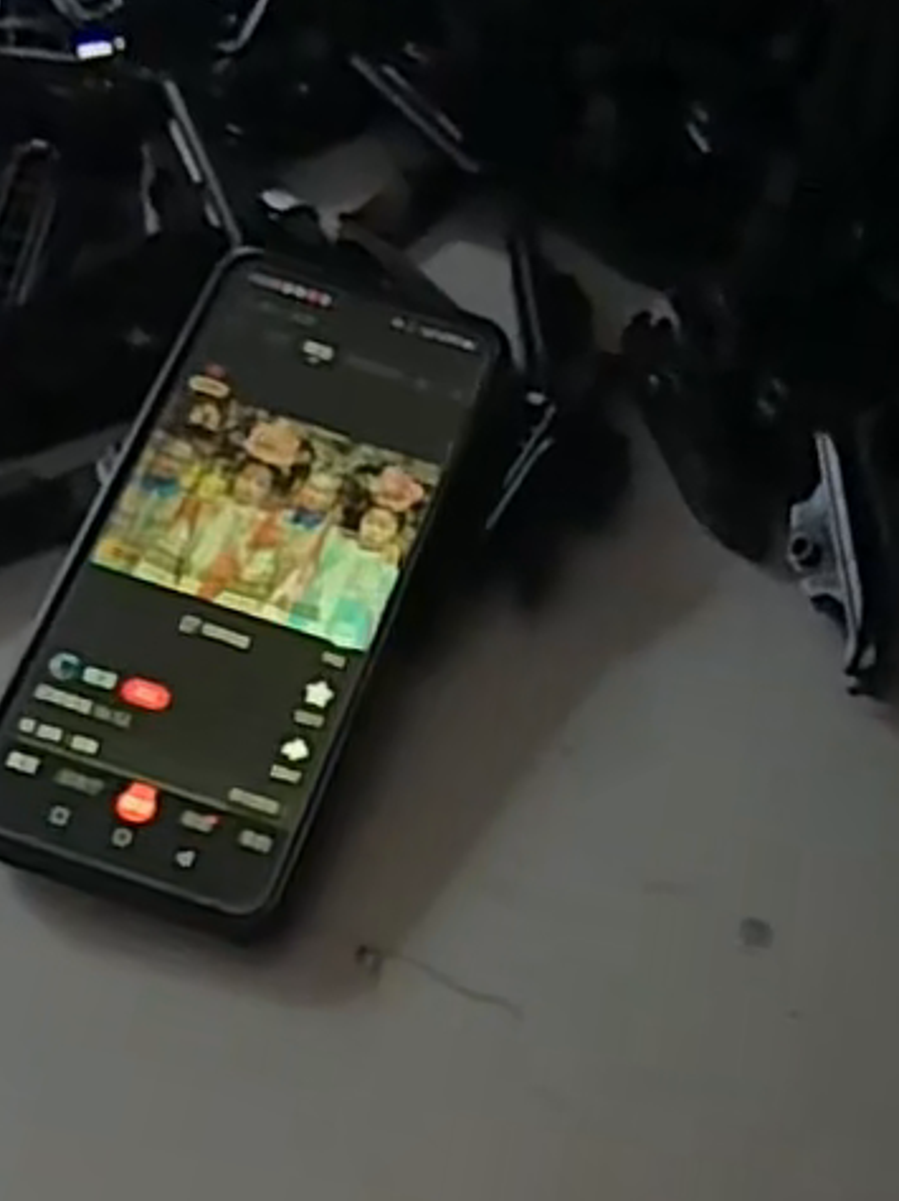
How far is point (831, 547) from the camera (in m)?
0.362
